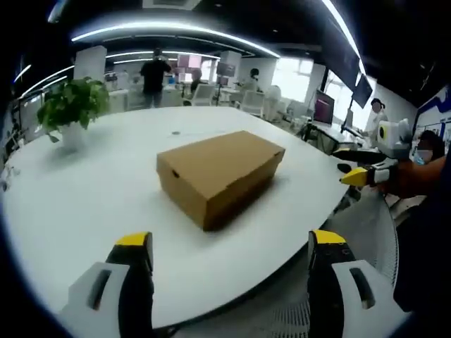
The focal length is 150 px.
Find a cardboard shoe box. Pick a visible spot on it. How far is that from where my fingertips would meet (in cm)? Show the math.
Where the fingertips would meet: pixel (228, 225), depth ≈ 12.4 cm
Cardboard shoe box: pixel (212, 176), depth ≈ 24.3 cm
Ahead = object depth − fingertip depth = 24.3 − 12.4 = 11.9 cm
Right of the fingertips ≈ -2.8 cm
Down from the fingertips ≈ -3.7 cm
Distance = √(ahead² + right² + down²) = √(11.9² + (-2.8)² + (-3.7)²) = 12.8 cm
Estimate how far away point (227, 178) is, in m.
0.24
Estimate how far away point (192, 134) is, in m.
0.61
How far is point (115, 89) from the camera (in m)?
3.34
